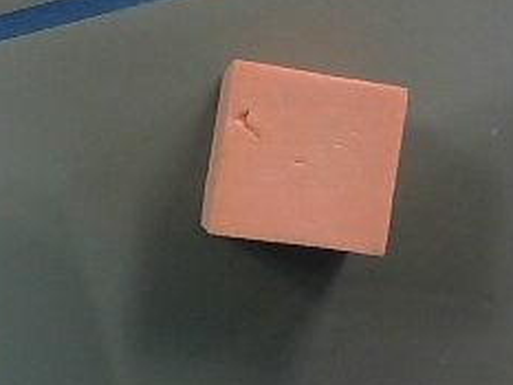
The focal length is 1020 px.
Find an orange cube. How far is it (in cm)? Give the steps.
Location: (307, 148)
Edges: (214, 145), (395, 171)
Apparent size = sqrt((395 - 214)**2 + (171 - 145)**2) = 183 px
Actual size ~ 6.3 cm
Distance from the camera = focal length * actual size / apparent size = 1020 * 6.3 / 183 = 35.1 cm
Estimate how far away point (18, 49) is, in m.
0.40
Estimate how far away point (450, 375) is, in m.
0.42
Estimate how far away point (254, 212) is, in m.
0.35
